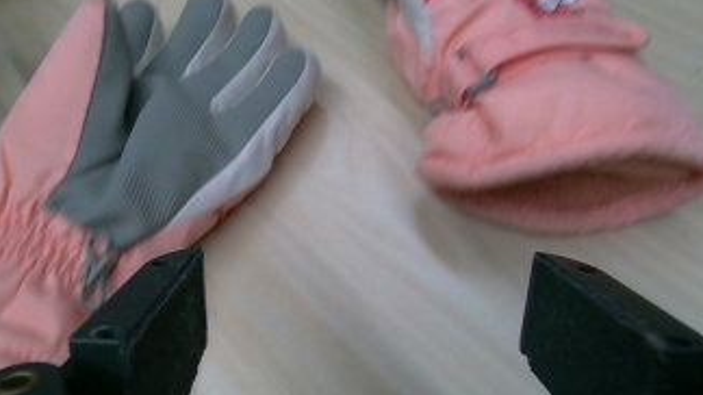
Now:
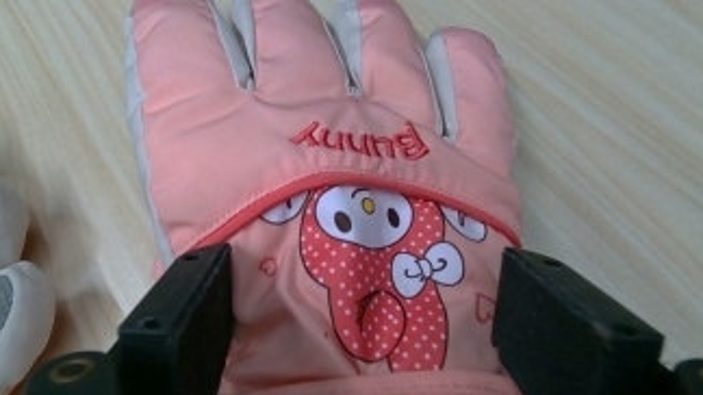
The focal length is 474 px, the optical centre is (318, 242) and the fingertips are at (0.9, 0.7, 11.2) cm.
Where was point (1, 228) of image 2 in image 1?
[284, 34]
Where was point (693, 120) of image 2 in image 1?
out of view
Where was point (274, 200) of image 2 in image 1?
out of view
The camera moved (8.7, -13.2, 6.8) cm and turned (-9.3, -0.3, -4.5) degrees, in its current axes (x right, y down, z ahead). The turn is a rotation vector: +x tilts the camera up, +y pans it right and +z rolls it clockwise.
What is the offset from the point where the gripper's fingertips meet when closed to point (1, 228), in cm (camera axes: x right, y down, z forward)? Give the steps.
Same point in image 1: (284, 34)
Lens distortion: small
Corrected for the turn = (284, 34) rotated by (9.3, 0.3, 4.5) degrees = (305, -68)
Shift in x = 305 - 1 = 304 px
Pixels from centre = 305 - 318 = -13 px
Depth = (focal length * move right - pixels from centre * move ahead) / shift = (474 * 8.7 - (-13) * 6.8) / 304 = (4123.8 - (-88.4)) / 304 = 4212.2 / 304 = 13.9 cm
Right of the camera = (x - centre x) * depth / focal length = (1 - 318) * 13.9 / 474 = -9.3 cm
Down from the camera = (y - centre y) * depth / focal length = (228 - 242) * 13.9 / 474 = -0.4 cm
Offset = (right, down, depth) - fingertips = (-9.3, -0.4, 13.9) - (0.9, 0.7, 11.2) = (-10.2, -1.1, 2.7) cm
Between the fingers? no
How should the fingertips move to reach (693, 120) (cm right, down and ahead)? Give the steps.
Same point in image 1: out of view, so can't triangulate
Depth ~ 15.2 cm
Right of the camera ~ 12.2 cm
Down from the camera ~ -4.0 cm
Offset = (right, down, depth) - fingertips = (12.2, -4.0, 15.2) - (0.9, 0.7, 11.2) = (11.3, -4.7, 4.0) cm
Between the fingers? no
